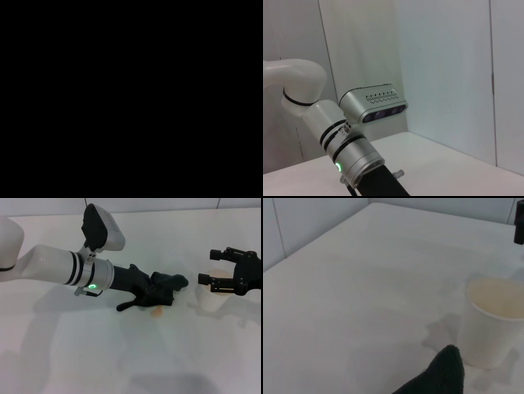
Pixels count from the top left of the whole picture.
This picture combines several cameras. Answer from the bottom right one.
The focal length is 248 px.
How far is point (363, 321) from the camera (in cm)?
32.2
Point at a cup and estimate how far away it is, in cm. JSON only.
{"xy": [493, 320], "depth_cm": 22.3}
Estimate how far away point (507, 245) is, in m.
0.56
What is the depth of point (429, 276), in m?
0.42
